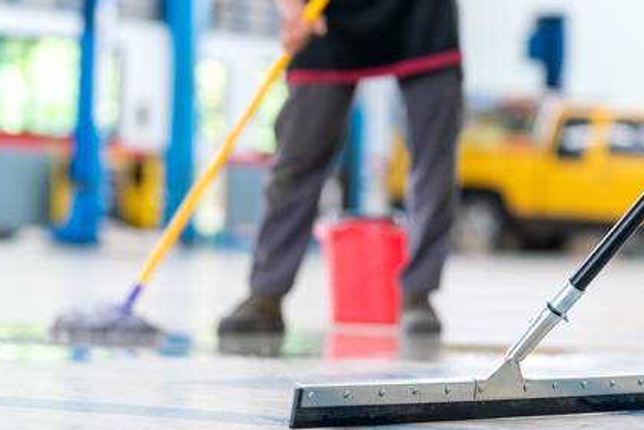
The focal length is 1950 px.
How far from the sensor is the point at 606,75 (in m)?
25.4

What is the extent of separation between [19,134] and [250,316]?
16051 millimetres

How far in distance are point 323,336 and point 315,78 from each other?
0.71 m

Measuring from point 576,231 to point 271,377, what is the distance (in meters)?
14.1

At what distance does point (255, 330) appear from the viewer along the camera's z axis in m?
4.90

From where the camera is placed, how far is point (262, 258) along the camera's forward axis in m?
5.08

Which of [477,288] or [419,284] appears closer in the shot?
[419,284]

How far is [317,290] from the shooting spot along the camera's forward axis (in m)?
8.24

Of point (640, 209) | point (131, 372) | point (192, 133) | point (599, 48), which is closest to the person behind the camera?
point (640, 209)

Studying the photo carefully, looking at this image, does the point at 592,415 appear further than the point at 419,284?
No

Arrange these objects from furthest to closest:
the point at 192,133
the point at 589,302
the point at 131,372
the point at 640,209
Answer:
the point at 192,133 > the point at 589,302 > the point at 131,372 > the point at 640,209

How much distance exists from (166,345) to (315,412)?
1.68 m

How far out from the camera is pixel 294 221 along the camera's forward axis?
16.7 ft

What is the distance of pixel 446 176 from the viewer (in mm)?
5223

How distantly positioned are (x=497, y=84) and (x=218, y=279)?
1785 cm

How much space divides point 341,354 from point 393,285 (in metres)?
1.54

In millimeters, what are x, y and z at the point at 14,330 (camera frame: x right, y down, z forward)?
(-728, 272, 4611)

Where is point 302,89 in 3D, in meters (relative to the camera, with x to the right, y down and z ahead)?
(-0.05, -0.33, 5.17)

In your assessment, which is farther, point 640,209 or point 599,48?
point 599,48

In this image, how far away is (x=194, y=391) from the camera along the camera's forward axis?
10.4ft

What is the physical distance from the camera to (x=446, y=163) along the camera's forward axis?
5.22m

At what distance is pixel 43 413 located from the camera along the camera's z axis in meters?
2.71

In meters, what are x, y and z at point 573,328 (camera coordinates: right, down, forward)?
(0.74, 0.33, 5.72)
